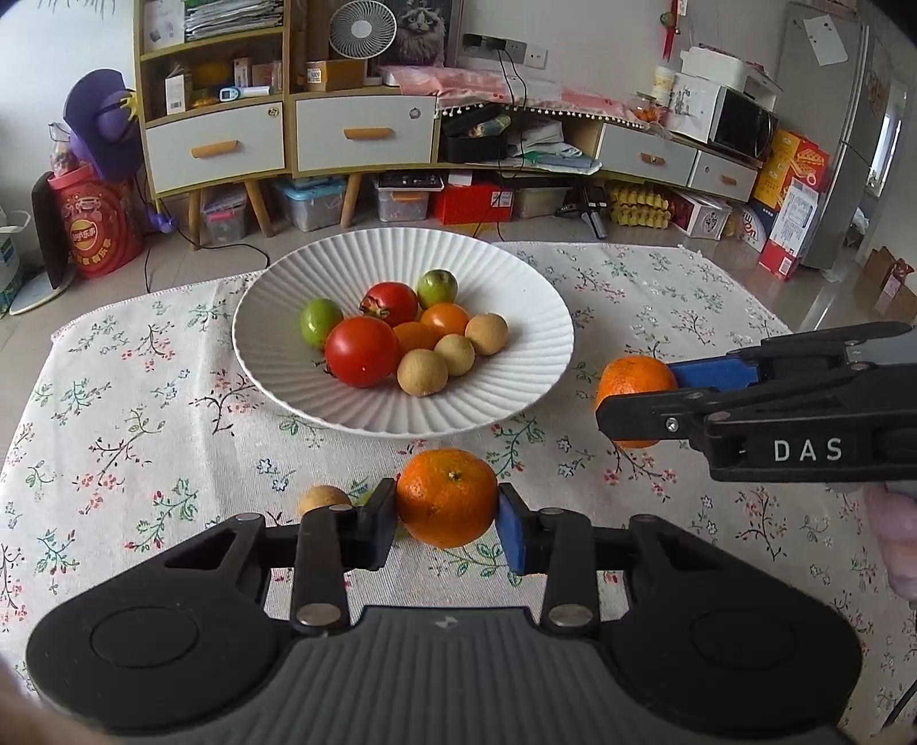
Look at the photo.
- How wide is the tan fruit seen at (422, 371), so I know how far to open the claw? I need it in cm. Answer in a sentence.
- The true width of the tan fruit seen at (422, 371) is 3 cm.
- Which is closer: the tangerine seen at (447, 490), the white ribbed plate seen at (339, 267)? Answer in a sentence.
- Between the tangerine seen at (447, 490) and the white ribbed plate seen at (339, 267), the one that comes first in depth is the tangerine.
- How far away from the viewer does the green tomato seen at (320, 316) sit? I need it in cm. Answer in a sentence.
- Relative to the camera, the green tomato seen at (320, 316) sits at a depth of 24 cm.
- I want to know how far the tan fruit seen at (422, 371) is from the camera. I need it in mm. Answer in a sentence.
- The tan fruit seen at (422, 371) appears at a camera distance of 218 mm.
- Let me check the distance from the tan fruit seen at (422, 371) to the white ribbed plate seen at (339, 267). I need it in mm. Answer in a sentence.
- The straight-line distance between the tan fruit seen at (422, 371) and the white ribbed plate seen at (339, 267) is 132 mm.
